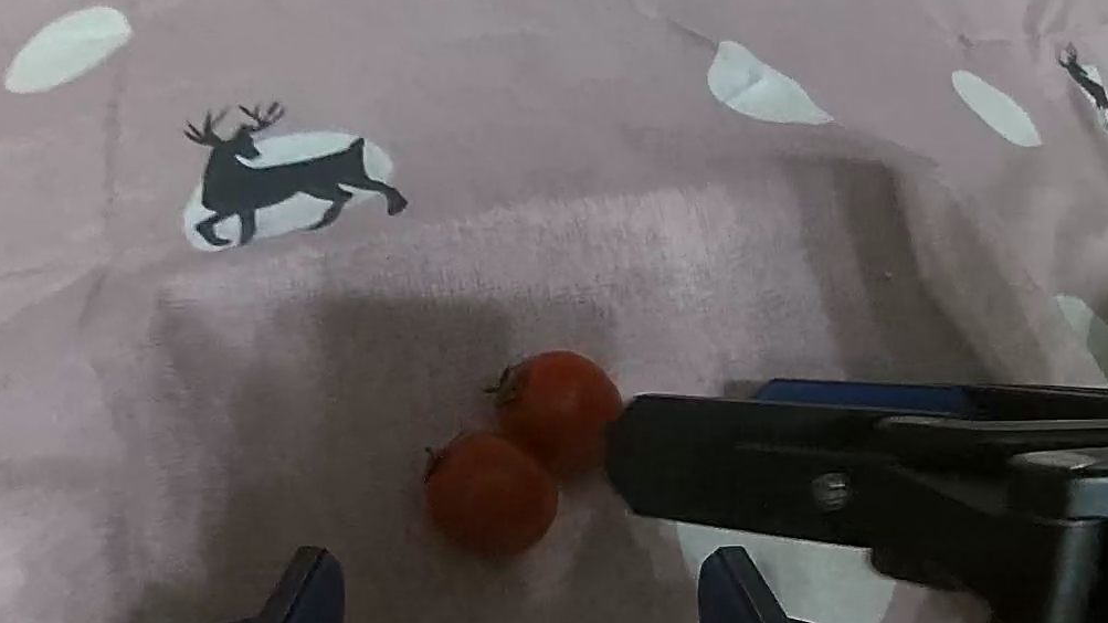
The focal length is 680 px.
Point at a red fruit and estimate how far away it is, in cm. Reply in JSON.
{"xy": [493, 500], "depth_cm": 14.3}
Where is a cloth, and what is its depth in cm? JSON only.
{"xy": [658, 21], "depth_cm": 28.6}
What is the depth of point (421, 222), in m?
0.17
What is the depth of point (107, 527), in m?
0.12
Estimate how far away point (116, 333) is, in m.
0.15
